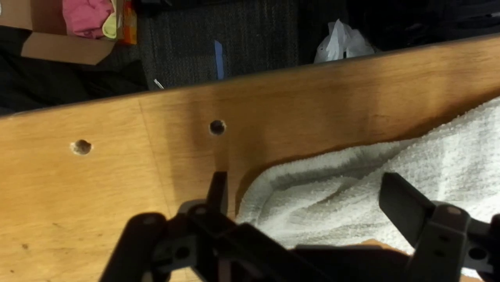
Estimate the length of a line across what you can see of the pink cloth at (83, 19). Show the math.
True span ≈ 12.7 cm
Opposite edges: (65, 19), (106, 19)
Span in pixels = 106 − 65 = 41 px
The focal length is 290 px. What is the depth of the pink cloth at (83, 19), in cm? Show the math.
Depth = focal length × true span ÷ span in pixels = 290 × 12.7 ÷ 41 = 89.8 cm
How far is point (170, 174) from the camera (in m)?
0.178
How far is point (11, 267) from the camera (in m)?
0.191
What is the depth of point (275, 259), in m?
0.082
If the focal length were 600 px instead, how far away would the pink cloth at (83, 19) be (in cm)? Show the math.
Depth = focal length × true span ÷ span in pixels = 600 × 12.7 ÷ 41 = 185.9 cm
